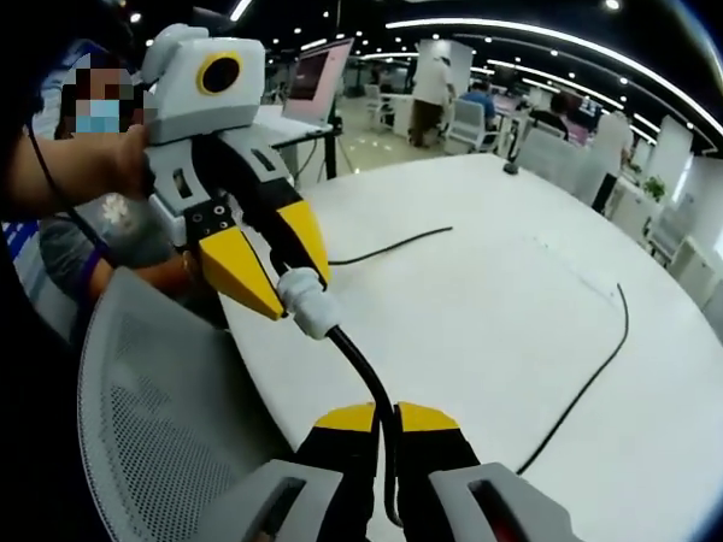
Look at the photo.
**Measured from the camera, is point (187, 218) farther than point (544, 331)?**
Nope

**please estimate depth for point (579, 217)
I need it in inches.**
About 24.0 inches

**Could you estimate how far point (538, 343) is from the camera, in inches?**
About 11.2 inches

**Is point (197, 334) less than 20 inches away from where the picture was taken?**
Yep

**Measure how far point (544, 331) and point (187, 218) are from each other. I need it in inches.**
About 16.6 inches

